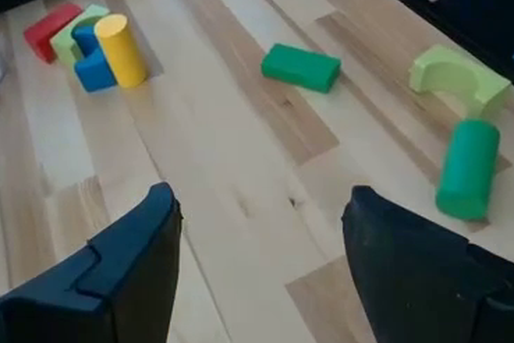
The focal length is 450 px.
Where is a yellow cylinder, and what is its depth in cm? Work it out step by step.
Position in the image: (110, 28)
Edges: (106, 15), (135, 85)
Size in the image = sqrt((135 - 106)^2 + (85 - 15)^2) = 76 px
Real size ≈ 6.5 cm
Distance = focal length * real size / size in the image = 450 * 6.5 / 76 = 38.5 cm
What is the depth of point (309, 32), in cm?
41.9
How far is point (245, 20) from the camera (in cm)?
44.7
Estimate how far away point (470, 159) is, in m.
0.280
